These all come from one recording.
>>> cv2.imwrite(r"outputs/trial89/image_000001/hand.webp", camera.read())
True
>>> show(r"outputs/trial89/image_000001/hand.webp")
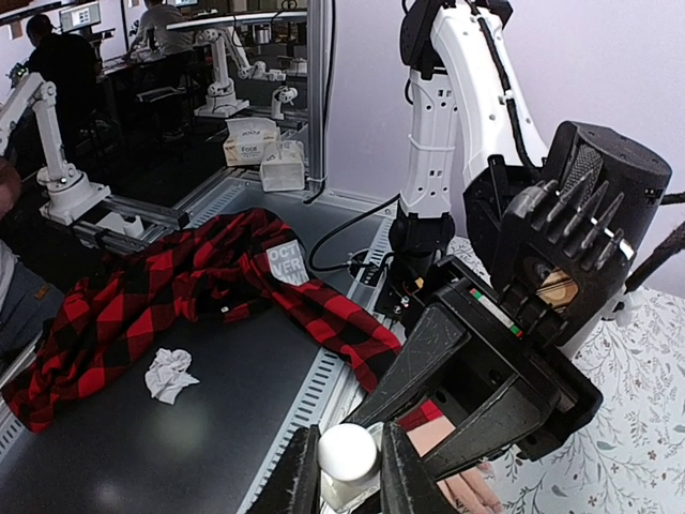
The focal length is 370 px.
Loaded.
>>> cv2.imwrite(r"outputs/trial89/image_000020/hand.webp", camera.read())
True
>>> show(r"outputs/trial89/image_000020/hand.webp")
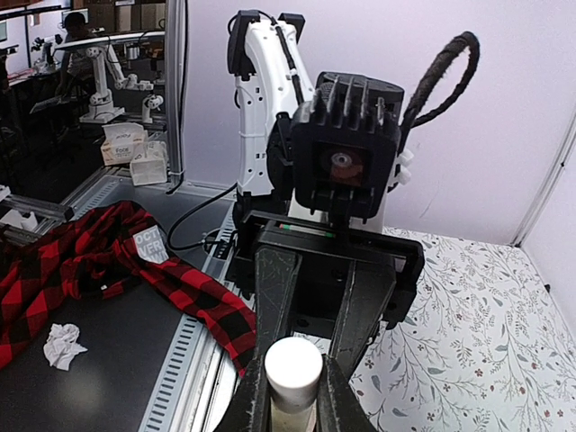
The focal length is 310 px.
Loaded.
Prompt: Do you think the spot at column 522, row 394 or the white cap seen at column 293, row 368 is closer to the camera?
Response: the white cap seen at column 293, row 368

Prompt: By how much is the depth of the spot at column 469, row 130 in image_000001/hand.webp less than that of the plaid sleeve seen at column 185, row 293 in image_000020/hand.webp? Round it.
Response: 0.19 m

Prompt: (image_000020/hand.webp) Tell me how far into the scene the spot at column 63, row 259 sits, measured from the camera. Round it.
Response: approx. 0.44 m

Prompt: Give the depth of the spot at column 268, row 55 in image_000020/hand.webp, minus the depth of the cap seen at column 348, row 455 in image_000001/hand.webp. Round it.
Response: 0.26 m

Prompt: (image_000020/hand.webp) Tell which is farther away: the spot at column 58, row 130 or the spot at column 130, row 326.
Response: the spot at column 58, row 130

